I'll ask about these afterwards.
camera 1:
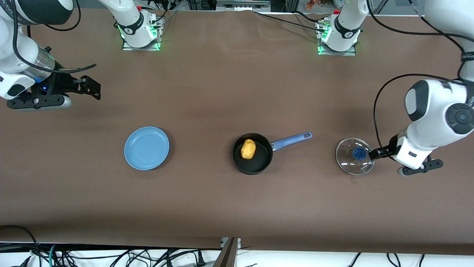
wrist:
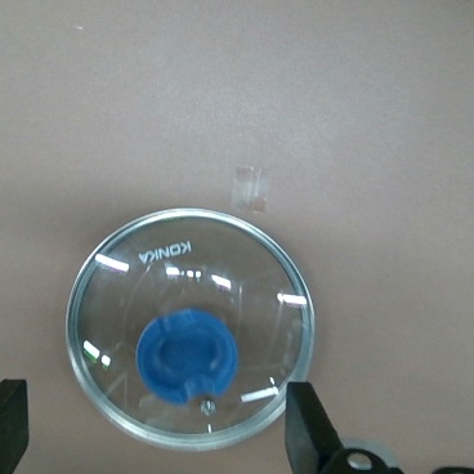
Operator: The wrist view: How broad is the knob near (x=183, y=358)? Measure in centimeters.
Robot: approximately 6.1 centimeters
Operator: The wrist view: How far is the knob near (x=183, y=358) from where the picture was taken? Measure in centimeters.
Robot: approximately 30.2 centimeters
